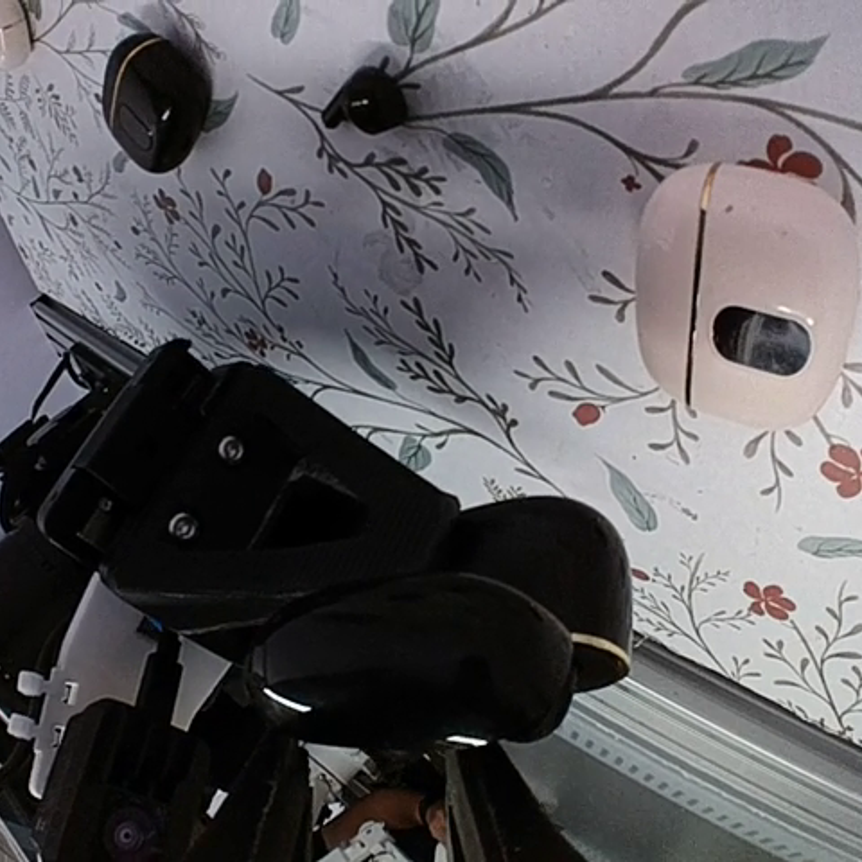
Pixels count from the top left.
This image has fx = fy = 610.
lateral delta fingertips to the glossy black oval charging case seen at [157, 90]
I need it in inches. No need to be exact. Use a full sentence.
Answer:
Compared with the fingertips, the glossy black oval charging case seen at [157, 90] sits off to the side by 3 inches left.
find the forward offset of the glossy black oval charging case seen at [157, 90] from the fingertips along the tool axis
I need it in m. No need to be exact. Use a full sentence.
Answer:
Along the gripper's pointing direction, the glossy black oval charging case seen at [157, 90] lies ahead of the fingertips by 0.15 metres.
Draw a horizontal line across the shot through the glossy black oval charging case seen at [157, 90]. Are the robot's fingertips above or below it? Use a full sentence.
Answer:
The robot's fingertips appear below the glossy black oval charging case seen at [157, 90] in the shot.
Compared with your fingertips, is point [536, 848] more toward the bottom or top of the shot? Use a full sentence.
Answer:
Point [536, 848] is closer to the bottom edge than the fingertips.
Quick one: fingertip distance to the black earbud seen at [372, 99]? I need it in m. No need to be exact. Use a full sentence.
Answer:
The separation between the fingertips and the black earbud seen at [372, 99] measures 0.14 metres.
